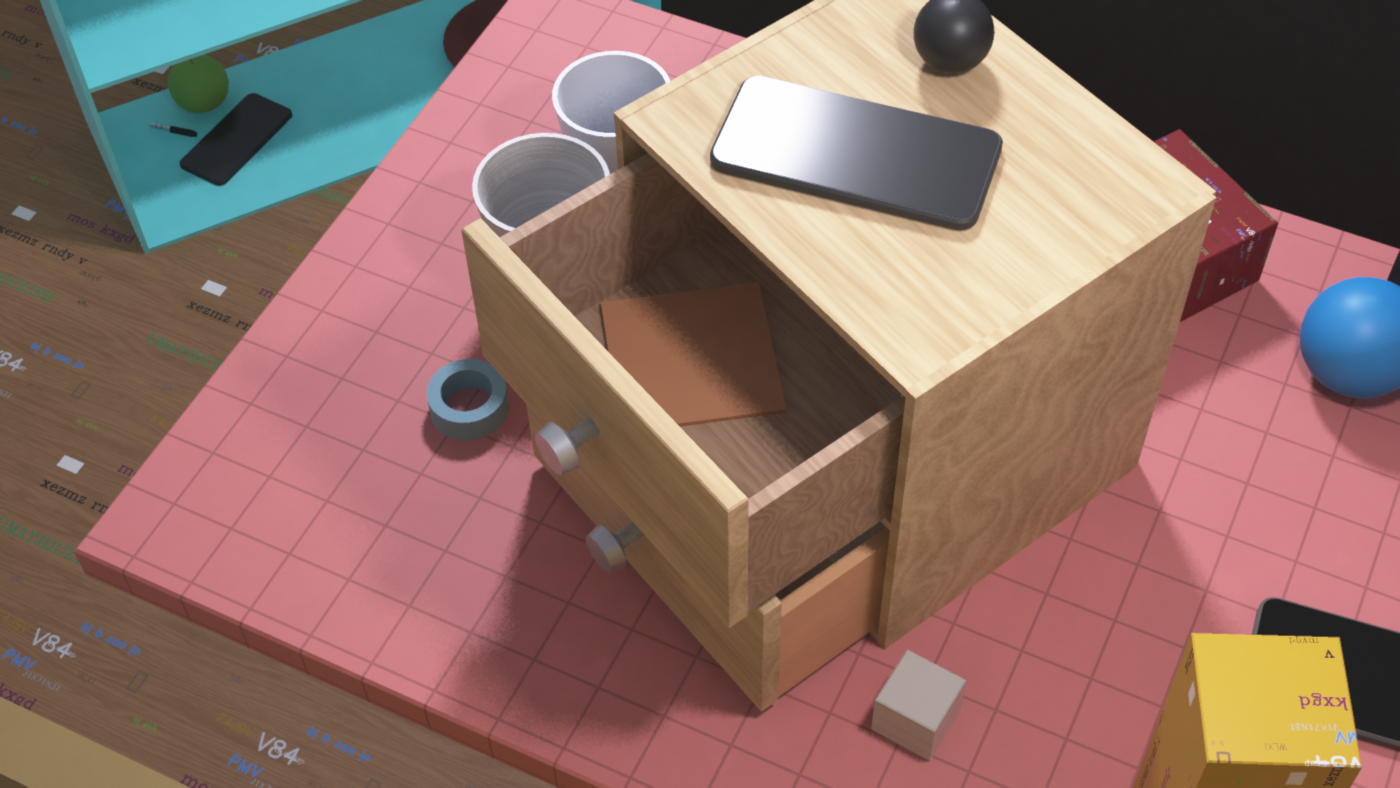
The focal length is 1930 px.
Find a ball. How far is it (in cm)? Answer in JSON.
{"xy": [1354, 337], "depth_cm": 115.2}
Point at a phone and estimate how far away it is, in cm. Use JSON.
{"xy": [858, 152], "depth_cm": 99.4}
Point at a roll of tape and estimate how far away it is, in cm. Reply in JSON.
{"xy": [465, 379], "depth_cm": 121.3}
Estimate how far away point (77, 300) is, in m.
2.414
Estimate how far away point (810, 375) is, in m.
1.063
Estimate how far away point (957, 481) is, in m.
1.010
